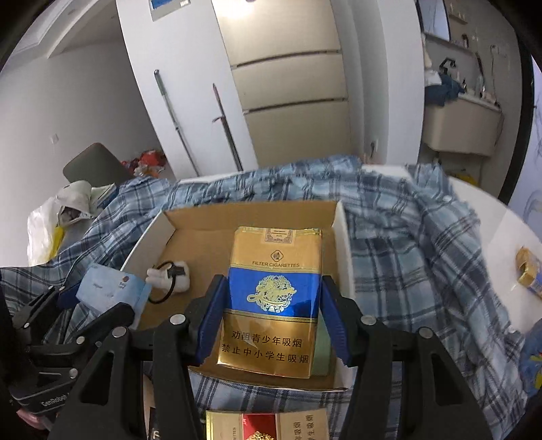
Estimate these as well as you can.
camera range to the point at [270, 246] (cm) ... 12.2
the point at [379, 174] depth value (cm) ... 25.8
depth of the point at [190, 248] (cm) ... 25.8
